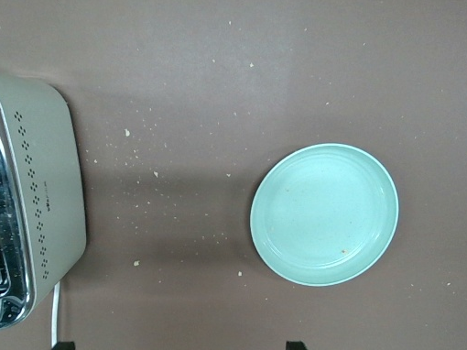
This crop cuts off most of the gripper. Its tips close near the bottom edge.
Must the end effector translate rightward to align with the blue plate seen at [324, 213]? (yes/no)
Yes.
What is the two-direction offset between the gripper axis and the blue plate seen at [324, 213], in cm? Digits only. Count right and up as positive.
(17.6, 3.6)
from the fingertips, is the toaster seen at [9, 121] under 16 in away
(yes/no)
Yes.
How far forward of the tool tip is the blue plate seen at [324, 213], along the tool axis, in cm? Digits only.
33.2
